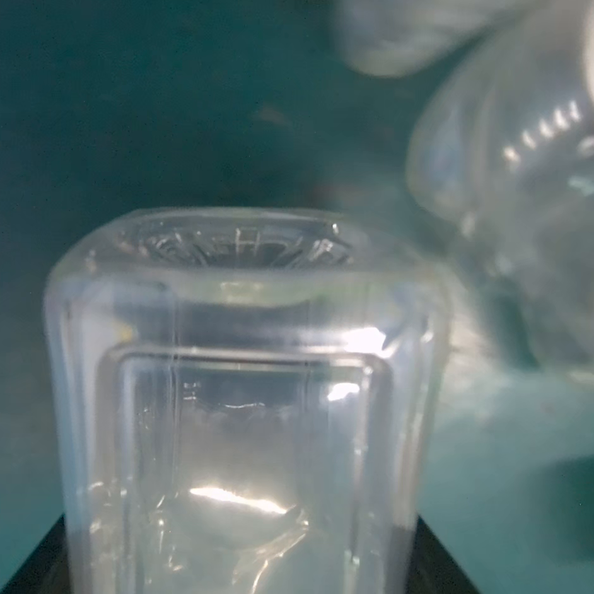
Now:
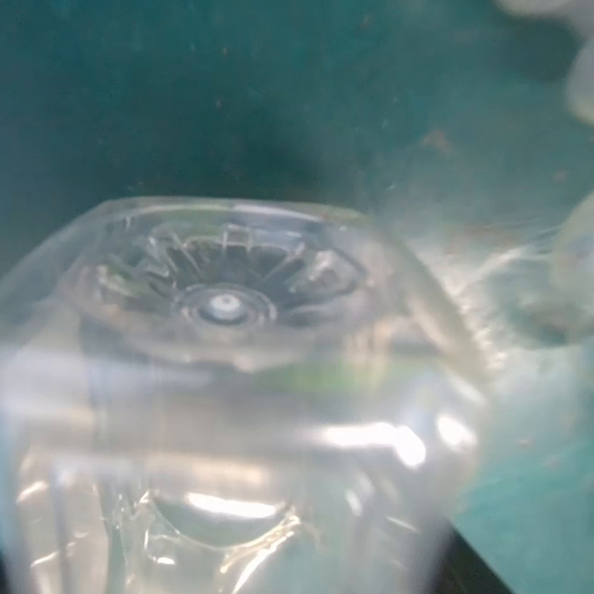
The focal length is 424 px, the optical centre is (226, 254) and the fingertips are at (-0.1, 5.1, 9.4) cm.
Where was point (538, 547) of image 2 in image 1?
[457, 492]
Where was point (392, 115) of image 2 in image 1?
[226, 98]
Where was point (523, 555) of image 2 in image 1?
[451, 506]
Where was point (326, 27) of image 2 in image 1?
[156, 34]
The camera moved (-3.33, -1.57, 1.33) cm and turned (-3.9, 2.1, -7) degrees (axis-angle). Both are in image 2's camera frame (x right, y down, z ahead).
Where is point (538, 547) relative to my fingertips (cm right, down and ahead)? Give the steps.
Match in image 1: (457, 492)
Lens distortion: small
With the camera's turn undone = (457, 492) rotated by (3.9, -2.1, 7) degrees = (402, 475)
Shift in x = 402 − 538 = -136 px
Pixels from centre = 402 − 226 = 176 px
Depth = (focal length × move right − pixels from centre × move ahead) ÷ shift = (424 × (-3.33) − 176 × 1.33) ÷ (-136) = (-1411.92 − 234.08) ÷ (-136) = -1646 ÷ (-136) = 12.1 cm
Right of the camera ≈ 8.9 cm
Down from the camera ≈ 7.8 cm
Offset = (right, down, depth) − fingertips = (8.9, 7.8, 12.1) − (-0.1, 5.1, 9.4) = (9.0, 2.7, 2.7) cm
Would closing now pinch that exact spot? no
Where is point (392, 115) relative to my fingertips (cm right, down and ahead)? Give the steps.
Match in image 1: (226, 98)
Lens distortion: small
With the camera's turn undone = (226, 98) rotated by (3.9, -2.1, 7) degrees = (232, 65)
Shift in x = 232 − 392 = -160 px
Pixels from centre = 232 − 226 = 6 px
Depth = (focal length × move right − pixels from centre × move ahead) ÷ shift = (424 × (-3.33) − 6 × 1.33) ÷ (-160) = (-1411.92 − 7.98) ÷ (-160) = -1419.9 ÷ (-160) = 8.9 cm
Right of the camera ≈ 3.5 cm
Down from the camera ≈ -2.7 cm
Offset = (right, down, depth) − fingertips = (3.5, -2.7, 8.9) − (-0.1, 5.1, 9.4) = (3.6, -7.8, -0.5) cm
Would closing now pinch that exact spot? no
